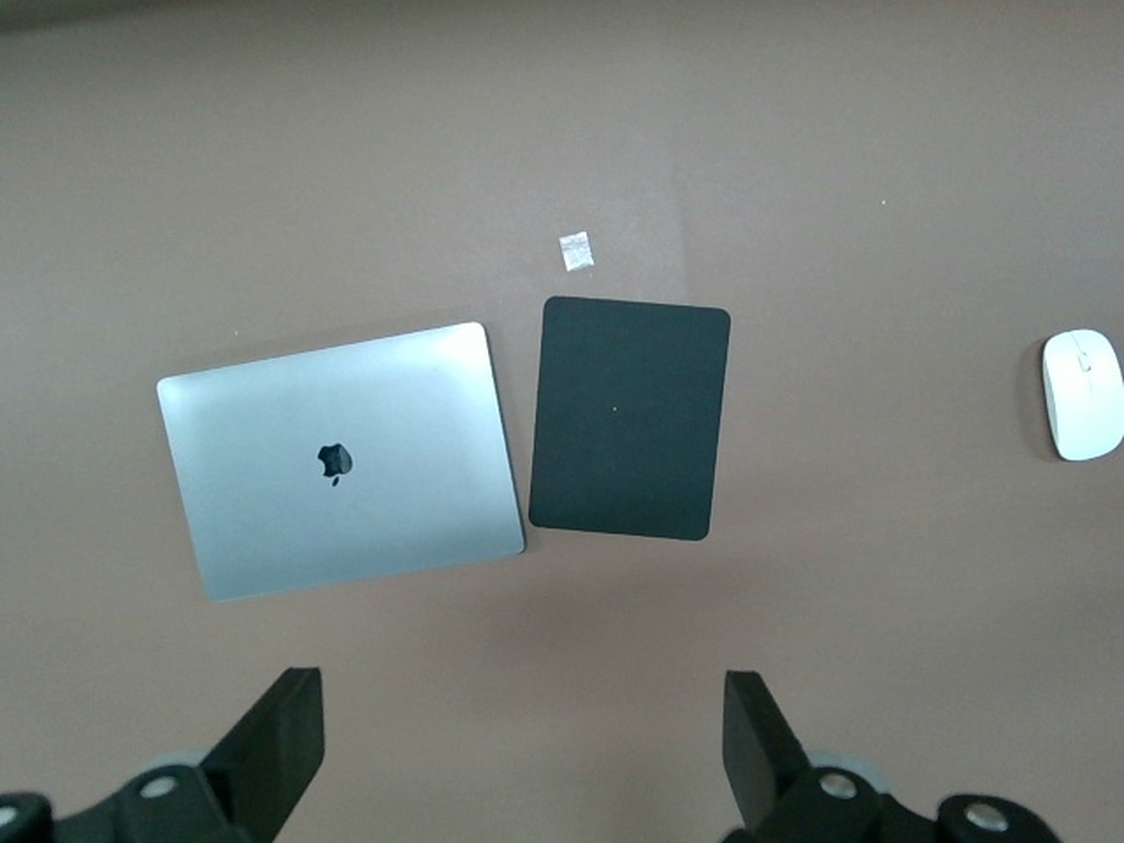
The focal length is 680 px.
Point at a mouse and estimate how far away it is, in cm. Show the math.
Position in the image: (1082, 381)
Endpoints: (1083, 329), (1083, 459)
Apparent size = 459 - 329 = 130 px
Real size ≈ 11.2 cm
Distance = focal length * real size / apparent size = 680 * 11.2 / 130 = 58.6 cm
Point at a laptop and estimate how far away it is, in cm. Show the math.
Position in the image: (341, 464)
Endpoints: (181, 494), (502, 436)
Apparent size = sqrt((502 - 181)^2 + (494 - 436)^2) = 326 px
Real size ≈ 29.8 cm
Distance = focal length * real size / apparent size = 680 * 29.8 / 326 = 62.2 cm
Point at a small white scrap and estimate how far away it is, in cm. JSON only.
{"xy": [575, 244], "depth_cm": 58.3}
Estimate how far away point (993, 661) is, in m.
0.619
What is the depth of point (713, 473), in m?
0.605
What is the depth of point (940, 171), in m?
0.563
